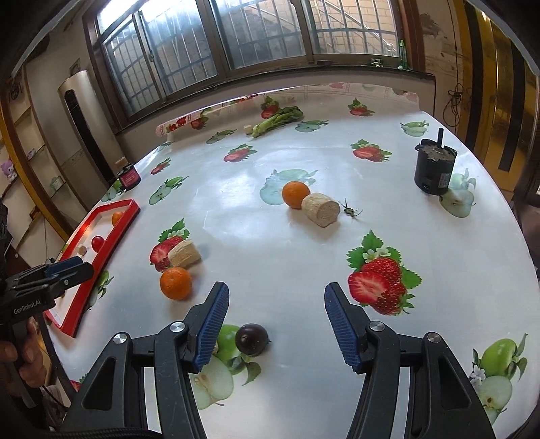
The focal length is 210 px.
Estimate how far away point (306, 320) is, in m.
0.17
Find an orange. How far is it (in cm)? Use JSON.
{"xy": [295, 191], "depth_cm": 24.8}
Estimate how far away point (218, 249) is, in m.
0.25
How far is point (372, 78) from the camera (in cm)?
88.4
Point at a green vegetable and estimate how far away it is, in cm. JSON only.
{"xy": [287, 114], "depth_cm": 48.6}
